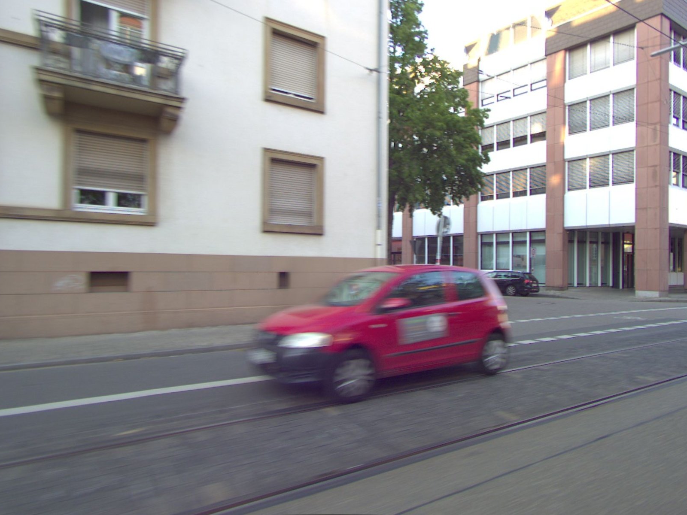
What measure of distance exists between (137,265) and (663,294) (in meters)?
24.9

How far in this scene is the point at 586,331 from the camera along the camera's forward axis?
9.86m

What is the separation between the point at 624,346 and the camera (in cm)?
788

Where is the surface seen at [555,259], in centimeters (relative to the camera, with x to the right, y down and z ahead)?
(1326, 12, 2669)

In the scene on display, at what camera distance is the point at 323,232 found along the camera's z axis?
11.6 meters

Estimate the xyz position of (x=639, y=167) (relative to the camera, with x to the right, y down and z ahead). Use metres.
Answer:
(16.21, -4.74, 23.57)

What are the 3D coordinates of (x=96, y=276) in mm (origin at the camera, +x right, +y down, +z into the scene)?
(-5290, 397, 8956)

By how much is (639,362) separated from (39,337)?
10421 millimetres

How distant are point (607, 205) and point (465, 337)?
23741 mm

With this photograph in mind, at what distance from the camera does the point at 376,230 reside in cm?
1242

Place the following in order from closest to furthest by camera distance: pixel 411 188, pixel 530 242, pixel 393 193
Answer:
1. pixel 411 188
2. pixel 393 193
3. pixel 530 242

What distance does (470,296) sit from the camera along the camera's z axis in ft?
19.5

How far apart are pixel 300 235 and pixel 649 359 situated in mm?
7754

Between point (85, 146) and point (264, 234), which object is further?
point (264, 234)

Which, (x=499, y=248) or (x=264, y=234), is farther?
(x=499, y=248)

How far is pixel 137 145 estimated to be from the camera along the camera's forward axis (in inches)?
367

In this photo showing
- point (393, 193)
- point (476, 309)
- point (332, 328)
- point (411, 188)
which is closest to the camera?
point (332, 328)

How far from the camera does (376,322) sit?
4.99 metres

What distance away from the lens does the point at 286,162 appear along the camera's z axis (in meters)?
11.3

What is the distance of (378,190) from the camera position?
41.0 feet

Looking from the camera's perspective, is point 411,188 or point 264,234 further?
point 411,188

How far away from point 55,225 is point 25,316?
177cm

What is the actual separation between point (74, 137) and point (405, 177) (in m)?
11.5
